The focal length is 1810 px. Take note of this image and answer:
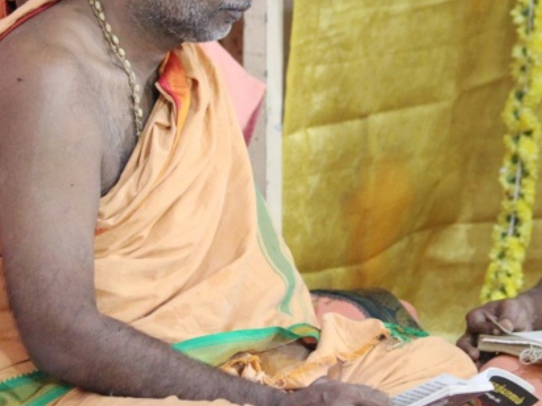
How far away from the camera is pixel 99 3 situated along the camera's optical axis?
3820mm

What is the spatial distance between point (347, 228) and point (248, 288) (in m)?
1.84

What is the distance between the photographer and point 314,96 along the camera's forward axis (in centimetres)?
543

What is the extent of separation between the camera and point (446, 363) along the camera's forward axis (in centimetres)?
415

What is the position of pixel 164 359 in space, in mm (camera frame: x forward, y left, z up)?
(3652, 215, -314)

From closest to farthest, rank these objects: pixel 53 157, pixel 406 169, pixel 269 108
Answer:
pixel 53 157, pixel 269 108, pixel 406 169

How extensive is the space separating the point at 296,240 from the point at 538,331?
110 cm

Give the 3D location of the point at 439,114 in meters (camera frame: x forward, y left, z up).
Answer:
(6.26, -0.58, 0.31)

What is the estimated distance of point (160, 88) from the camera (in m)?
3.90

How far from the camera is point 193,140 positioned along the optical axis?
391cm

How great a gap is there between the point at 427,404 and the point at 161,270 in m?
0.62

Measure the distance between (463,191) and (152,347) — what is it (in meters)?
3.12

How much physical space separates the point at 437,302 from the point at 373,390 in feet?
9.60

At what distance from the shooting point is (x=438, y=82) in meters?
6.20

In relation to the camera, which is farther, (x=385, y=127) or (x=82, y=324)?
(x=385, y=127)

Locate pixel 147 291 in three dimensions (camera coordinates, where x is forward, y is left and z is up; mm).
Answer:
(3774, 258, -185)

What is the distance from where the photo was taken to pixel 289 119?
5289mm

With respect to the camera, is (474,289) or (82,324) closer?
(82,324)

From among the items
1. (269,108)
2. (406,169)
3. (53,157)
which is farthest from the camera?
(406,169)

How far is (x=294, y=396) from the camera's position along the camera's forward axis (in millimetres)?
3700

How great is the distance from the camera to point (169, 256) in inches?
150

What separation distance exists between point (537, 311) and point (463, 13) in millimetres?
1792

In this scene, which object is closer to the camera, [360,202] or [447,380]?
[447,380]
